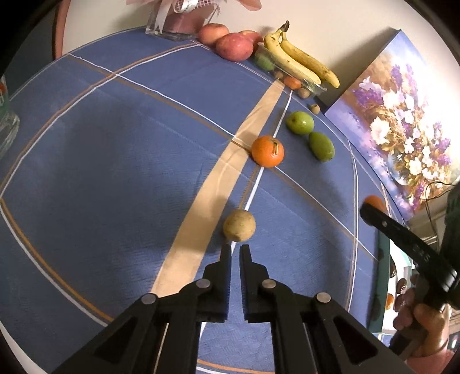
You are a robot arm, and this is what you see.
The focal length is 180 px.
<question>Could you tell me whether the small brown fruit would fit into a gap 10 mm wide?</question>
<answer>No</answer>
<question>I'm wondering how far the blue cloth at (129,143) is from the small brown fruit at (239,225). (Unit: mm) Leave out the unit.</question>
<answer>123</answer>
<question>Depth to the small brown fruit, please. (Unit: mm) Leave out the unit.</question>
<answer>131</answer>
